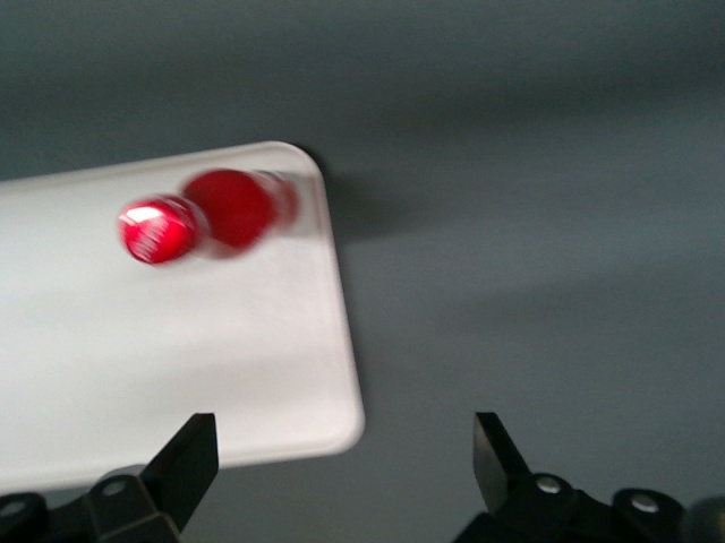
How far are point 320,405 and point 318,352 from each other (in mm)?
49

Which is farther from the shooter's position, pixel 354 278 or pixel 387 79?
pixel 354 278

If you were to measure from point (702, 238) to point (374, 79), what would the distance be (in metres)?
0.294

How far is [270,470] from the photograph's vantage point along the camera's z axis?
1.298ft

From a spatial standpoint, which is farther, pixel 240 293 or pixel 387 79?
pixel 240 293

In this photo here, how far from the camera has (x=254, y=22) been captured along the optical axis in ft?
1.040

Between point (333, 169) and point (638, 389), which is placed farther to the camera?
point (638, 389)

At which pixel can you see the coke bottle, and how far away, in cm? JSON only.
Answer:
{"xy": [210, 215], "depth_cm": 20.9}

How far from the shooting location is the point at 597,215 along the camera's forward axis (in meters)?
0.348

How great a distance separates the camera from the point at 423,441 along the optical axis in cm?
39.0

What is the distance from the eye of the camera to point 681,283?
1.181 feet

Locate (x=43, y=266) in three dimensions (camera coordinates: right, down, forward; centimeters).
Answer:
(-26.5, -0.4, 35.3)

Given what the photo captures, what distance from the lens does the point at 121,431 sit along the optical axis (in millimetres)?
385

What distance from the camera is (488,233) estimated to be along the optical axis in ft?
1.149

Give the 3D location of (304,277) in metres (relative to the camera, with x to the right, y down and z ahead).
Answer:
(-0.052, 0.005, 0.355)

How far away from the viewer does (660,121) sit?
0.333 meters

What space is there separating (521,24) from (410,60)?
85 millimetres

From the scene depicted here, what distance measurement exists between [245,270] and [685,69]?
372mm
